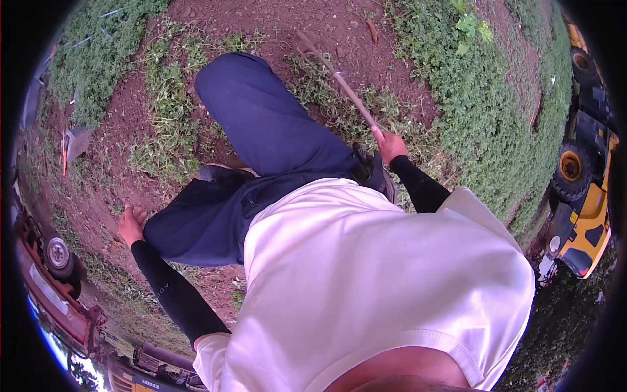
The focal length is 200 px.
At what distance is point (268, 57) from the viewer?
1.900 ft

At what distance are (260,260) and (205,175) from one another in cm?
59.4

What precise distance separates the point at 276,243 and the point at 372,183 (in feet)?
0.678

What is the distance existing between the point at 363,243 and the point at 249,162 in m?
0.284

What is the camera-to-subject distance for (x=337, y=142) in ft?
1.367

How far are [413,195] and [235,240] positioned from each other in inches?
17.53

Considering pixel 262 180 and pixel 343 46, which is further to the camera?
pixel 343 46

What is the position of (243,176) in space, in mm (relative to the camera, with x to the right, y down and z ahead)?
(-265, -63, 671)

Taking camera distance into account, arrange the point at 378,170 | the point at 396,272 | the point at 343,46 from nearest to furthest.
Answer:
the point at 396,272, the point at 378,170, the point at 343,46

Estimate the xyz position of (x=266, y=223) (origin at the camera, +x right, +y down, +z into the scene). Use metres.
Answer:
(-0.086, 0.048, 0.323)

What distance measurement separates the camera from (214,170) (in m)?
0.702

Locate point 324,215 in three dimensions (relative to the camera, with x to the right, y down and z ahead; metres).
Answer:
(0.009, 0.030, 0.290)

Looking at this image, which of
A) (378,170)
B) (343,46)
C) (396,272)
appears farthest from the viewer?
(343,46)

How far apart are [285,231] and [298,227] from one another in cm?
2.1

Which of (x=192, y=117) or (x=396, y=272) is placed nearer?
(x=396, y=272)

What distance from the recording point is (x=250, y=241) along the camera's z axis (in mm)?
337

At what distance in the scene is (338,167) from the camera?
0.417m

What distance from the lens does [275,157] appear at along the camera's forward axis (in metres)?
0.368

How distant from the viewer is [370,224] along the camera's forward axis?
242mm

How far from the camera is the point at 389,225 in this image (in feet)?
0.749

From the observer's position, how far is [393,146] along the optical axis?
20.32 inches

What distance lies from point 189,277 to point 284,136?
1.219 metres
